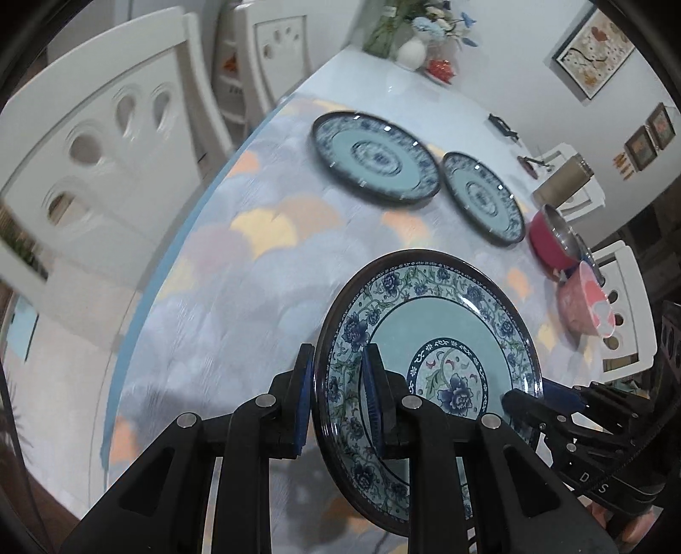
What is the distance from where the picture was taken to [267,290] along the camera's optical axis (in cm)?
19.0

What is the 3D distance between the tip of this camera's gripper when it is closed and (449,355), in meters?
0.07

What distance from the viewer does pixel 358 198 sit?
0.849 feet

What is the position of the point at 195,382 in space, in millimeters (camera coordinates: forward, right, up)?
(147, -95, -65)

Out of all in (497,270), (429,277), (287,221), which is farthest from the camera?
(497,270)

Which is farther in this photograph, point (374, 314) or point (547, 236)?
point (547, 236)

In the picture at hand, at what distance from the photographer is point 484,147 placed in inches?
19.96

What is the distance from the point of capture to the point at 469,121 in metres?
0.57

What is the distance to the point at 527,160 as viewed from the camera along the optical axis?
57.7cm

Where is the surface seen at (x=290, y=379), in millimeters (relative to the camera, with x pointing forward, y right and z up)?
(91, -17, -35)

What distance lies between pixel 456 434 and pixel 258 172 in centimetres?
25.6

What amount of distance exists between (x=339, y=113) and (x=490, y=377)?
13.71 inches

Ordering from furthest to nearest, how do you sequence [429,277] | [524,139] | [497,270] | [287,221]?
[524,139] → [497,270] → [287,221] → [429,277]

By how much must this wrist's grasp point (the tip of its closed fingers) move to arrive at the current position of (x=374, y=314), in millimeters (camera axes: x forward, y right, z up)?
(4, 19, 19)

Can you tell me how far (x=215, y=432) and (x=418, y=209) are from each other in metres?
0.29

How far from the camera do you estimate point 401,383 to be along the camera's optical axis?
0.288 ft

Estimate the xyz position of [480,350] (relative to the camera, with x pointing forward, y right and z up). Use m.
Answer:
(0.155, 0.097, -0.045)

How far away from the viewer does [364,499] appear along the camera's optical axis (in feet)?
0.27

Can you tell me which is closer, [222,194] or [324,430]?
[324,430]

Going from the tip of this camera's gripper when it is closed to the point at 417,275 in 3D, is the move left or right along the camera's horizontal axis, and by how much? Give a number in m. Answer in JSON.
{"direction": "right", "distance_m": 0.049}

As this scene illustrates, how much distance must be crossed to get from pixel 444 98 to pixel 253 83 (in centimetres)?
56.8

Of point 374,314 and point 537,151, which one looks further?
point 537,151

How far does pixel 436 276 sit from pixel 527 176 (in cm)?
69.7

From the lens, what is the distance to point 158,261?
0.29 m

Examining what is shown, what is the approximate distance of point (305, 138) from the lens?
0.908 feet

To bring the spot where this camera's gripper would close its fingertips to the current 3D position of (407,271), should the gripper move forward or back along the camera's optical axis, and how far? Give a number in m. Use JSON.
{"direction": "forward", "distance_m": 0.020}

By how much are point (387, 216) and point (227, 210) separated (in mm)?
158
